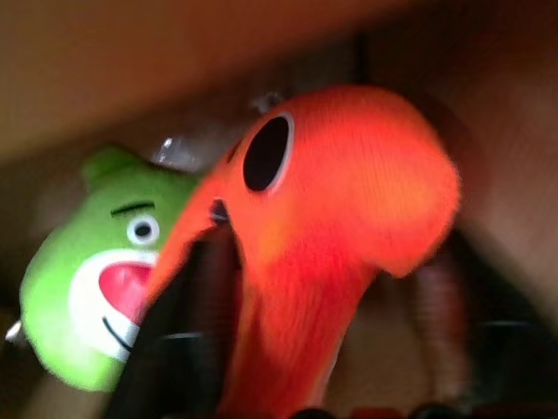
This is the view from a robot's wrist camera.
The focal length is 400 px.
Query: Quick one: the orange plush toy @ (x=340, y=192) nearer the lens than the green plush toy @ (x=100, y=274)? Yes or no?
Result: Yes
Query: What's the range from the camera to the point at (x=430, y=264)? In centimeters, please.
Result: 8.3
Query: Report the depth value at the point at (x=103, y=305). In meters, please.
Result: 0.137
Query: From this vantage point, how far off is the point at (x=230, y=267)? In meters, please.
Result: 0.092
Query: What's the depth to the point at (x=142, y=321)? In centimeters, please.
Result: 7.7
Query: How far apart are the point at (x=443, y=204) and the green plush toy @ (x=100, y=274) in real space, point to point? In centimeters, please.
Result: 11.5
